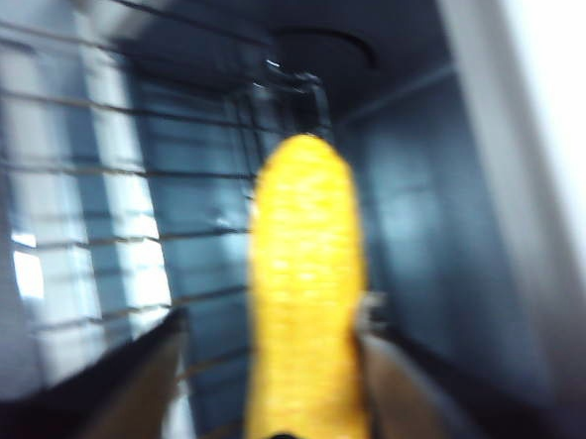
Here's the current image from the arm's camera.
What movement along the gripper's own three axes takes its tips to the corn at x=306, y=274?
Right 0.9 cm, up 1.3 cm and forward 0.5 cm

